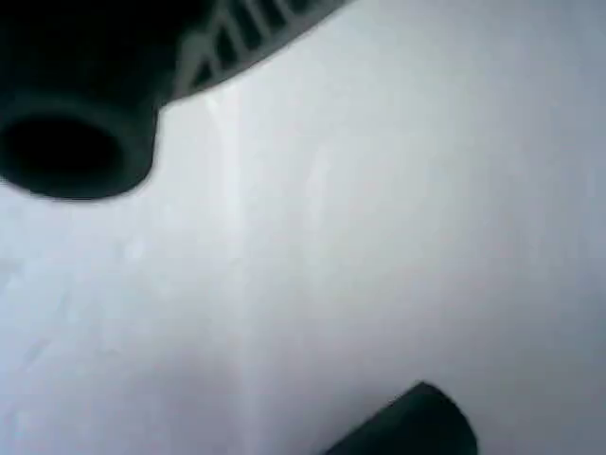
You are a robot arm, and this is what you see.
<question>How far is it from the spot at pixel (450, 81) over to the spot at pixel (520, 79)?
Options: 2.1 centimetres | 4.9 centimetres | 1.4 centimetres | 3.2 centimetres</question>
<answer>3.2 centimetres</answer>
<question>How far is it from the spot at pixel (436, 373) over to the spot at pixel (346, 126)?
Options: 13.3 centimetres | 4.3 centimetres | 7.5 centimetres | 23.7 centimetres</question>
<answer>13.3 centimetres</answer>
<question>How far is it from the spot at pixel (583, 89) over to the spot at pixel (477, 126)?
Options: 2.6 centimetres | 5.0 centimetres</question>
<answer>5.0 centimetres</answer>
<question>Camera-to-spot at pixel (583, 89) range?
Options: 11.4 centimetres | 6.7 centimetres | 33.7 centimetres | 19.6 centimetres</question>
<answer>19.6 centimetres</answer>
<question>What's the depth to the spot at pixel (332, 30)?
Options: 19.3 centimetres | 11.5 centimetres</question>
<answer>19.3 centimetres</answer>
